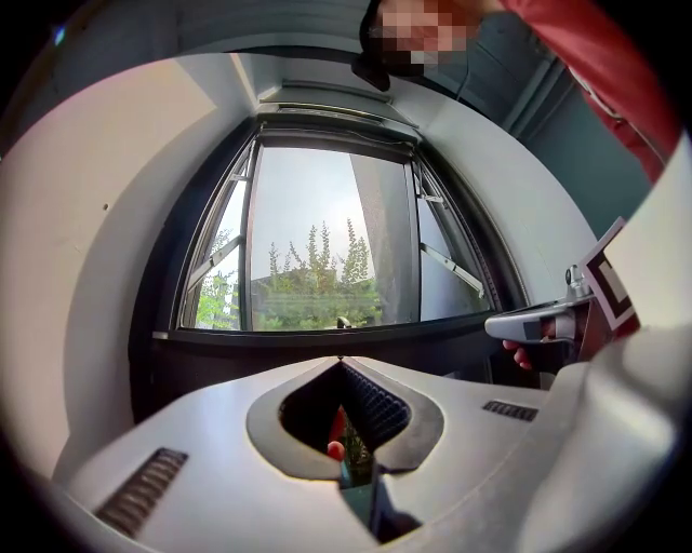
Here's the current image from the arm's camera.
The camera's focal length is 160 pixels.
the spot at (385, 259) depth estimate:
66 cm
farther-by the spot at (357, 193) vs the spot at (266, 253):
8 cm
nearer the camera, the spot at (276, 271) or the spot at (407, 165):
the spot at (276, 271)
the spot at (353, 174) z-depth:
62 cm
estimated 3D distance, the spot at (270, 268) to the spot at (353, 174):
50 cm
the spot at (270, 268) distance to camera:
54 cm
